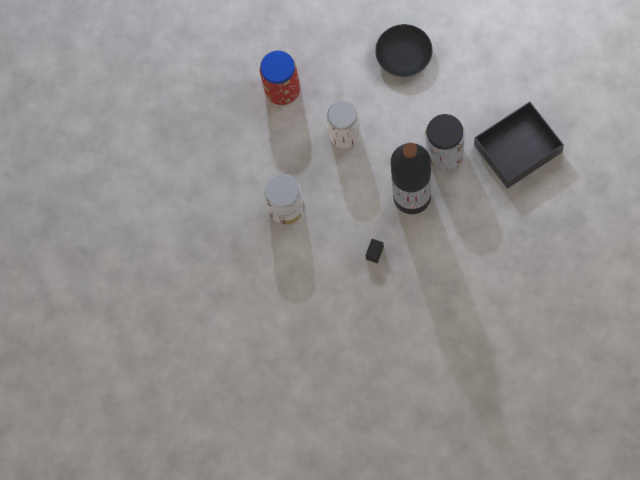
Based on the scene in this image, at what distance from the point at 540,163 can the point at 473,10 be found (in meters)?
0.428

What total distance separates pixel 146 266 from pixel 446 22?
922 millimetres

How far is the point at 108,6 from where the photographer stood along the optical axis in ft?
13.656

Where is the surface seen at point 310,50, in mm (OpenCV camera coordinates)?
(-23, -453, 4092)

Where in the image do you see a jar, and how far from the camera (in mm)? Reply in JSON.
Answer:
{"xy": [343, 124], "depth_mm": 3889}

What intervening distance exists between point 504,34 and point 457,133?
1.170 feet

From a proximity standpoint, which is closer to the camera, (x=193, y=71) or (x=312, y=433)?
(x=312, y=433)

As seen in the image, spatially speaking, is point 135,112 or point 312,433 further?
point 135,112

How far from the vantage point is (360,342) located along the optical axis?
3866mm

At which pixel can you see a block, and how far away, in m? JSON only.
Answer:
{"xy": [374, 251], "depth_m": 3.891}

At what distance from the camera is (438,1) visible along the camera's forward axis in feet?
13.477

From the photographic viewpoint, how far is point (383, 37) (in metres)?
4.064

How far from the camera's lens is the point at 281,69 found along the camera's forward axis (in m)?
3.931

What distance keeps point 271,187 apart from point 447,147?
0.406 metres

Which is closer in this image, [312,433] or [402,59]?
[312,433]

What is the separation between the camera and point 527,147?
397.7 centimetres

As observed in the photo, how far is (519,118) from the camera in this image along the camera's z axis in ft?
13.125

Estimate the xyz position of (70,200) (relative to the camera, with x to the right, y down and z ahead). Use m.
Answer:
(-0.585, -0.093, 4.017)

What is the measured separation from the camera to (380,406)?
381.9 centimetres
